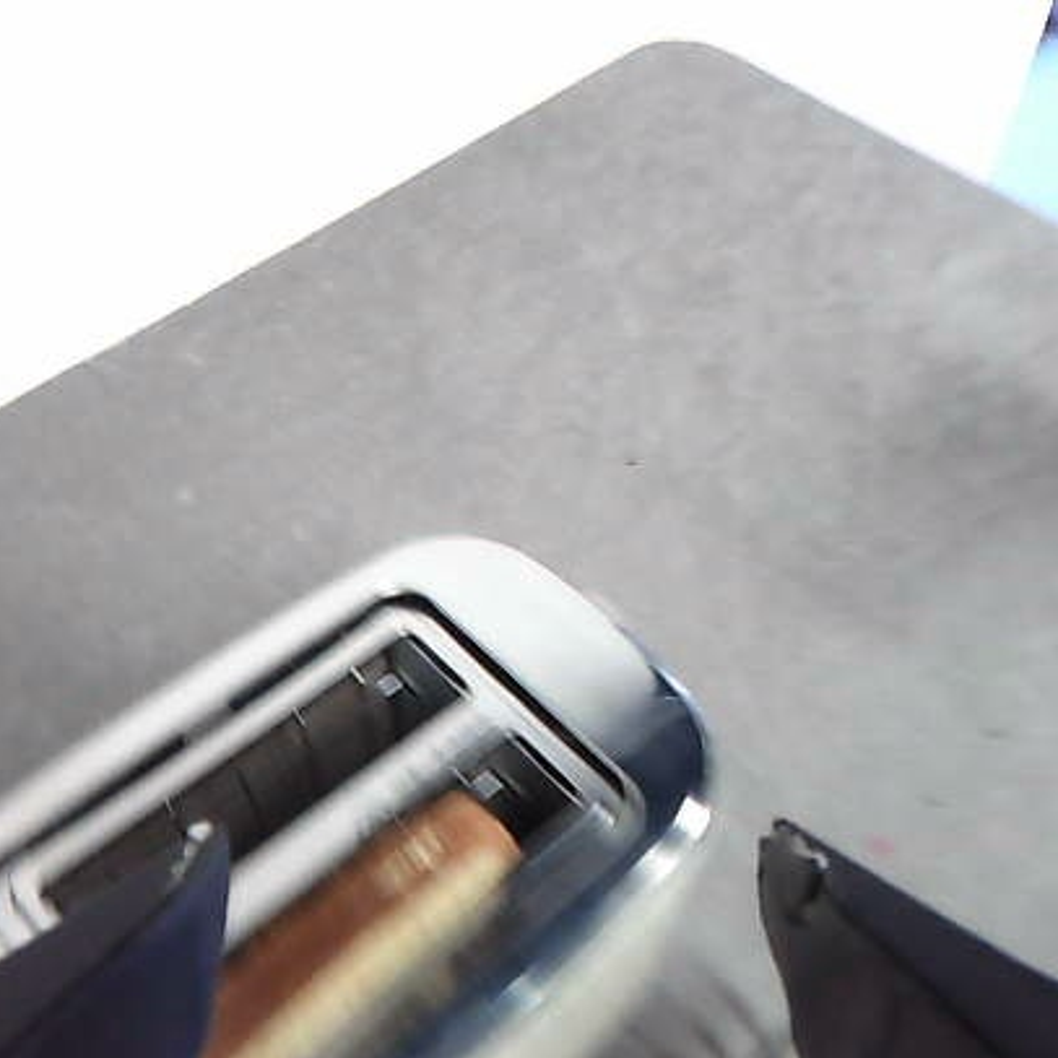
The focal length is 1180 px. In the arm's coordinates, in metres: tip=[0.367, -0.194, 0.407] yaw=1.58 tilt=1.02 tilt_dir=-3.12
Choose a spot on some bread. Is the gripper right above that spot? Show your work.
Bread: at (360, 939)
Spot straight below the gripper: below the image
Offset right in the image ≈ -0.037 m
Offset up in the image ≈ 0.060 m
Image right, in the arm's axes = (cos(yaw), sin(yaw)) = (cos(1.58), sin(1.58)) = (-0.009, 1.000)
Image up, in the arm's axes = (-sin(yaw), cos(yaw)) = (-1.000, -0.009)
Move = offset right * image right + offset up * image up = -0.037 * (-0.009, 1.000) + 0.060 * (-1.000, -0.009) = (-0.060, -0.038) m
Goal = tip + move = (0.367, -0.194) + (-0.060, -0.038) = (0.307, -0.232) m
Distance to move = sqrt((-0.060)^2 + (-0.038)^2) = 0.071 m
Lined up (within 0.02 m)? 0.071 >= 0.02, so no
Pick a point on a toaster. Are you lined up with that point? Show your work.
Toaster: at (606, 677)
Spot straight below the gripper: below the image
Offset right in the image ≈ 0.033 m
Offset up in the image ≈ 0.167 m
Image right, in the arm's axes = (cos(yaw), sin(yaw)) = (cos(1.58), sin(1.58)) = (-0.009, 1.000)
Image up, in the arm's axes = (-sin(yaw), cos(yaw)) = (-1.000, -0.009)
Move = offset right * image right + offset up * image up = 0.033 * (-0.009, 1.000) + 0.167 * (-1.000, -0.009) = (-0.167, 0.031) m
Goal = tip + move = (0.367, -0.194) + (-0.167, 0.031) = (0.200, -0.163) m
Distance to move = sqrt((-0.167)^2 + 0.031^2) = 0.170 m
Lined up (within 0.02 m)? 0.170 >= 0.02, so no
